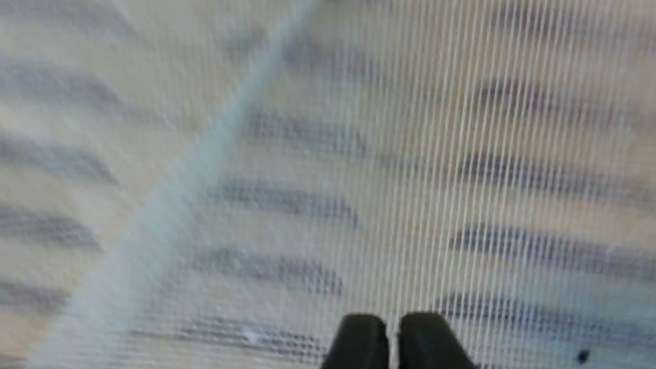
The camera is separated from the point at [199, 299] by 6.5 inches.
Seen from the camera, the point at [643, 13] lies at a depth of 6.1 inches.
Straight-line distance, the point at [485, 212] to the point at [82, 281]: 3.3 inches.
